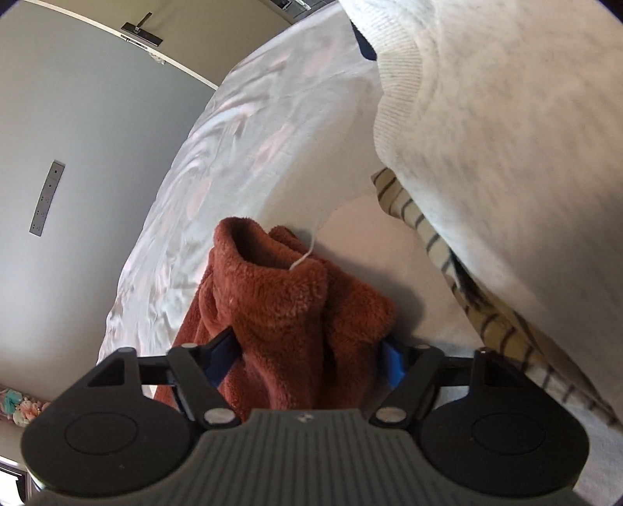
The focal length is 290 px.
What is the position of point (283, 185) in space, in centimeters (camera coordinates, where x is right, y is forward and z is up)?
(-2.1, 25.7, 7.0)

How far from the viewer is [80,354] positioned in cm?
141.8

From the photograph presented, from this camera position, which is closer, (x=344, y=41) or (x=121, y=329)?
(x=344, y=41)

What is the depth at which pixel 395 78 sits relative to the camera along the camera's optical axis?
0.328ft

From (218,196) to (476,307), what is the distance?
340mm

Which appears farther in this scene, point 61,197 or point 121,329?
point 61,197

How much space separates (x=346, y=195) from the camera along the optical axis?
0.644ft

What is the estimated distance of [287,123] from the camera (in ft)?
0.992

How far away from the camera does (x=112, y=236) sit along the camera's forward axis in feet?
4.558

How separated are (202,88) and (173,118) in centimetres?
24.1

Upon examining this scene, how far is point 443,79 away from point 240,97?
0.528 meters

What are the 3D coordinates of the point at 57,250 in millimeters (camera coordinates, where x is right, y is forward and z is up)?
(-1421, 1218, 75)

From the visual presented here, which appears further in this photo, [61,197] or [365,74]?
[61,197]

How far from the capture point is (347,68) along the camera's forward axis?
0.849 feet

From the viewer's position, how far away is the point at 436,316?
0.127m

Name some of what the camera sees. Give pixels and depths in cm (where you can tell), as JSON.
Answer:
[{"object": "striped cloth", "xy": [479, 311], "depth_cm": 10.2}, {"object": "white knit garment", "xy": [506, 128], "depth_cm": 5.2}, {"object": "red fleece", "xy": [288, 307]}]

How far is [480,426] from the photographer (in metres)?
0.048

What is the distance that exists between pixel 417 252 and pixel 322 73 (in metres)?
0.268
